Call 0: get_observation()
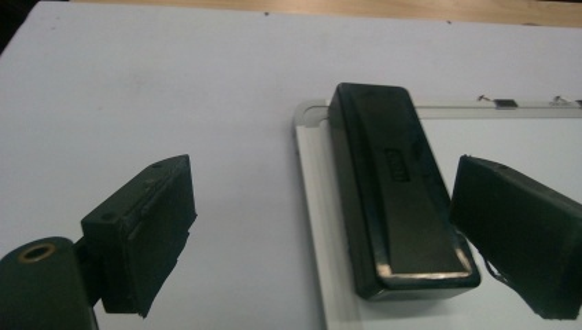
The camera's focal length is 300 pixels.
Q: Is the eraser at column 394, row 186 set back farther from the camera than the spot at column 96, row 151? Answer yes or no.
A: no
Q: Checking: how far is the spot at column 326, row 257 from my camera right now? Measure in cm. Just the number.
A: 15.5
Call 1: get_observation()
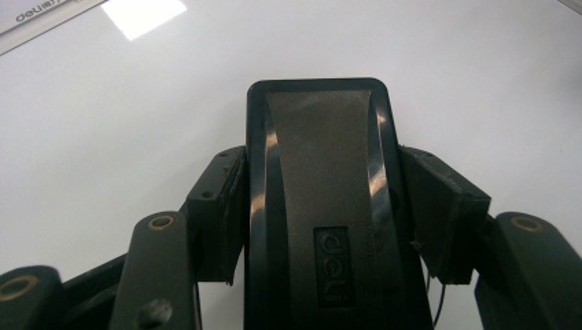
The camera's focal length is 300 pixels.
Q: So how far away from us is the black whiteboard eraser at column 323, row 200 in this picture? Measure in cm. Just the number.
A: 8.1
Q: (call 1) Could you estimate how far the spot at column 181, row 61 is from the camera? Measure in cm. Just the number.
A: 14.9
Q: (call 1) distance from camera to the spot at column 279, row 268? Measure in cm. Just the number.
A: 7.4
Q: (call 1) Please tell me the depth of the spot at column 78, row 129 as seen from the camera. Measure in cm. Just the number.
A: 13.5
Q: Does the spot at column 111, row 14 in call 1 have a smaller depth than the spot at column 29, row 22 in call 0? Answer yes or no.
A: yes
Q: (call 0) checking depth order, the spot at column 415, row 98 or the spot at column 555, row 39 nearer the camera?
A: spot at column 415, row 98
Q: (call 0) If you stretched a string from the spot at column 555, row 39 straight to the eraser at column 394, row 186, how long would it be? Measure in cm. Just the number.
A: 34.3
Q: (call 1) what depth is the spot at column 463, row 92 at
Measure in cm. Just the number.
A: 14.4
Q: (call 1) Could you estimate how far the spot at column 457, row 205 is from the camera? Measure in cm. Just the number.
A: 6.6
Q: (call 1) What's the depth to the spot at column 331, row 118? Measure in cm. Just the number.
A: 9.0
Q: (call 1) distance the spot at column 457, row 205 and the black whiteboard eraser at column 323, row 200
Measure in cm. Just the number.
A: 3.2
